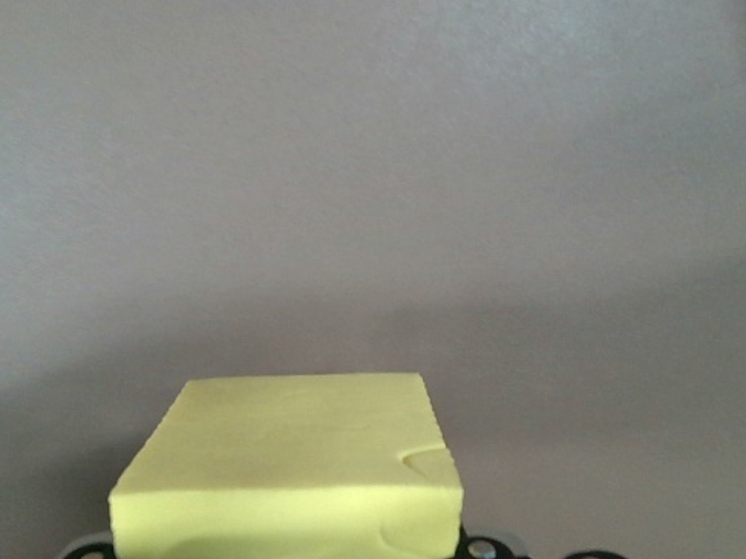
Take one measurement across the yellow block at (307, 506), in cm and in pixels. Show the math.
Actual span ≈ 6.3 cm
Opposite edges: (111, 506), (460, 506)
Span in the image = 460 − 111 = 349 px
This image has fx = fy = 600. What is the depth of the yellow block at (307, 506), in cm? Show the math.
Depth = focal length × actual span / span in the image = 600 × 6.3 / 349 = 10.8 cm
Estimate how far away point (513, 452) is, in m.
0.258
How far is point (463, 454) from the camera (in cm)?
25.9
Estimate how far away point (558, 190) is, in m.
0.238
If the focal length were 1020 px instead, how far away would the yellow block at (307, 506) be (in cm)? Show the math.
Depth = focal length × actual span / span in the image = 1020 × 6.3 / 349 = 18.4 cm
